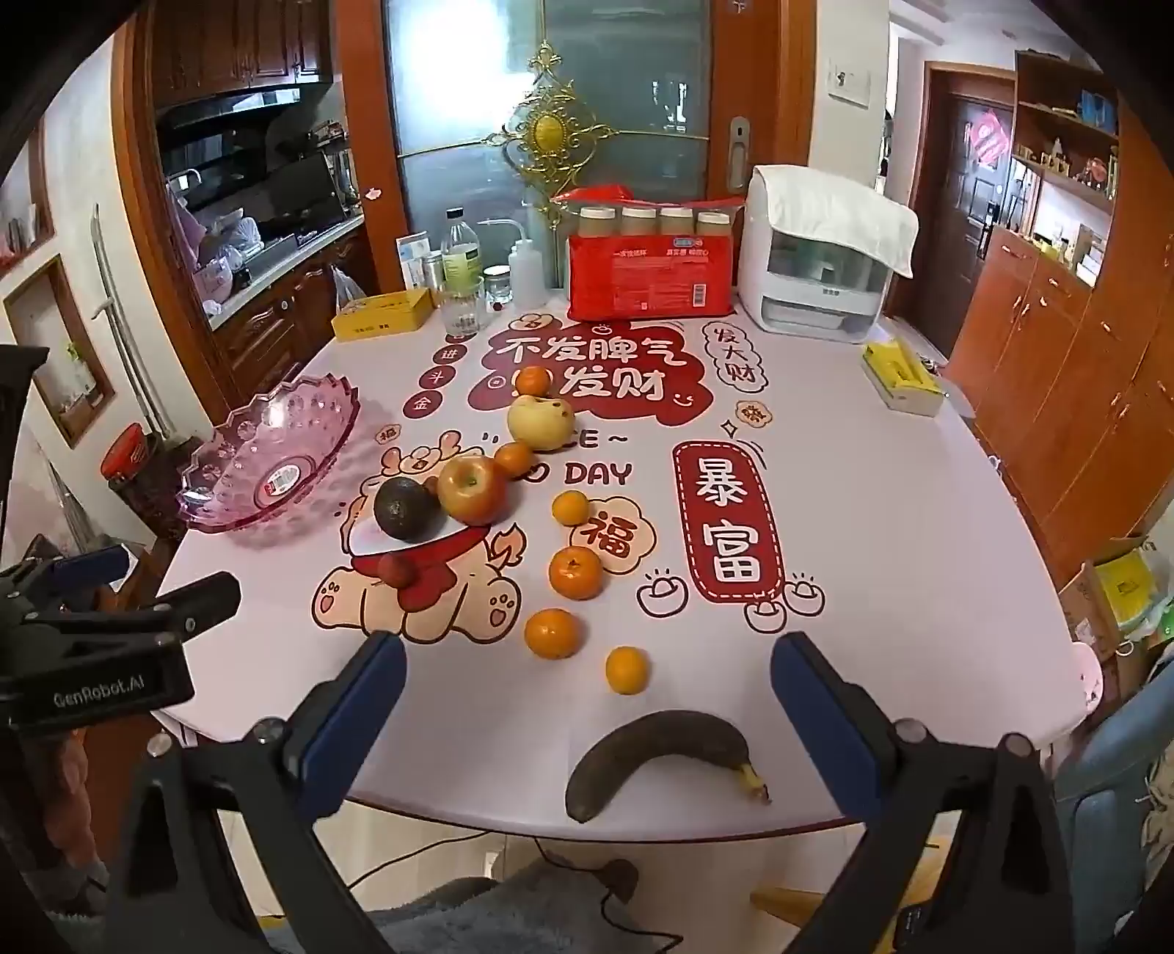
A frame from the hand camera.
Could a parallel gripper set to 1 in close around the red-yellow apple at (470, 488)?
no
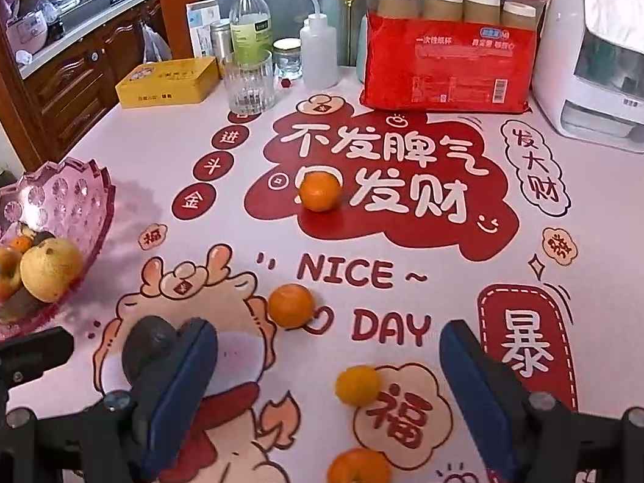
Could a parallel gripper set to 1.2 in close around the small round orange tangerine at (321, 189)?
no
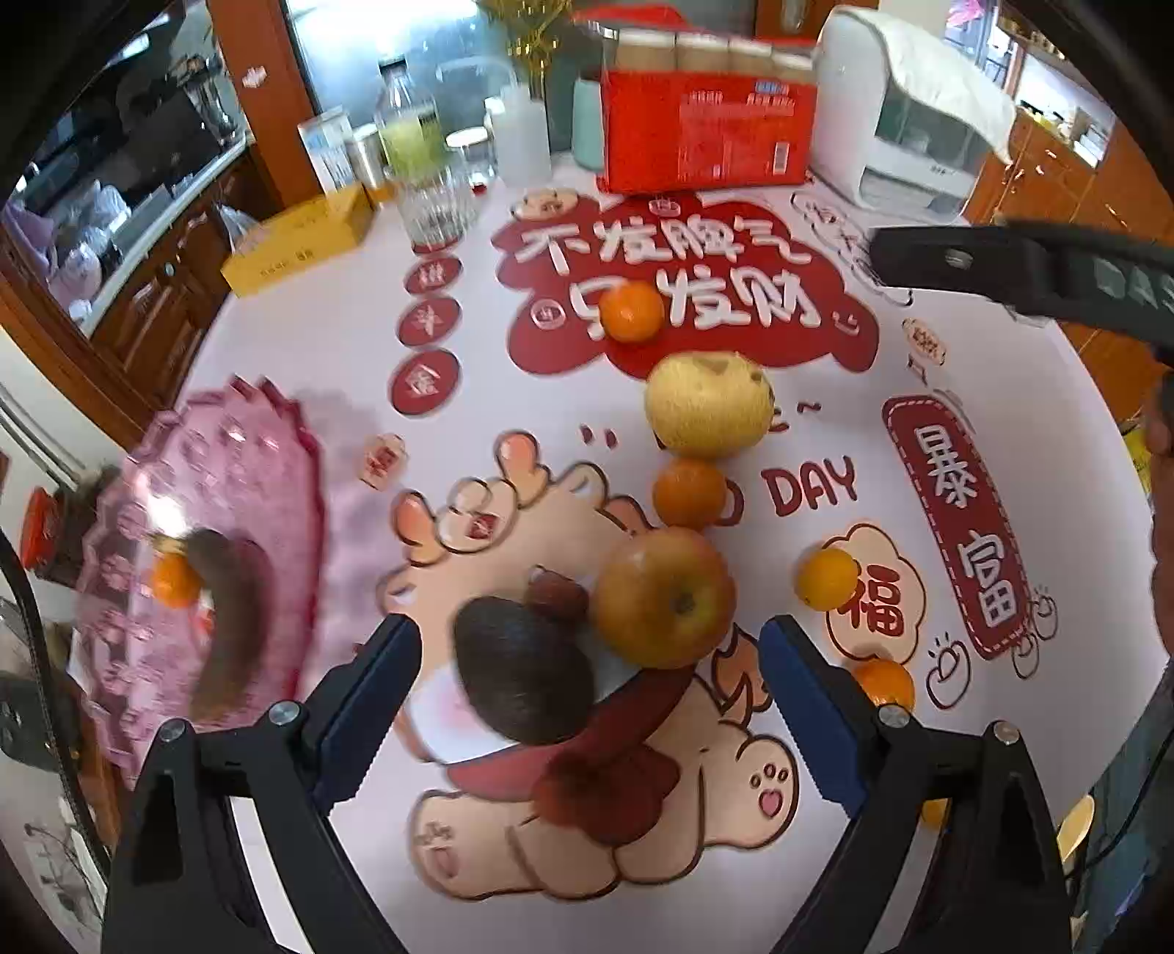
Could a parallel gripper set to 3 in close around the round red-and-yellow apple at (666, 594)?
yes
